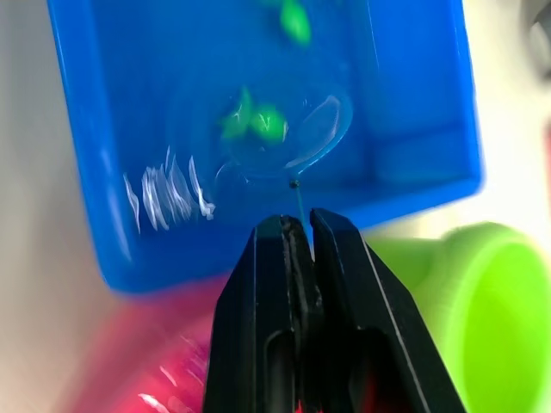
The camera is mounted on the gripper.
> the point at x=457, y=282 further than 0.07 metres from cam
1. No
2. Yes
2.
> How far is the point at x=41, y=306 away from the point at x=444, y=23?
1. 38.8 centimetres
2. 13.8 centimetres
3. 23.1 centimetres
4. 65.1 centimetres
3.
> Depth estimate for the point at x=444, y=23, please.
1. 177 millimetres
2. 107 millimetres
1.
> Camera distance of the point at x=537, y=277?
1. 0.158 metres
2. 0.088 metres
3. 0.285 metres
1.
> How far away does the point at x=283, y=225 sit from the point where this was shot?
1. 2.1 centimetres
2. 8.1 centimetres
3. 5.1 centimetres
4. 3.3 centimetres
2.
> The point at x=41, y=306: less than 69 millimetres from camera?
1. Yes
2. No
2.
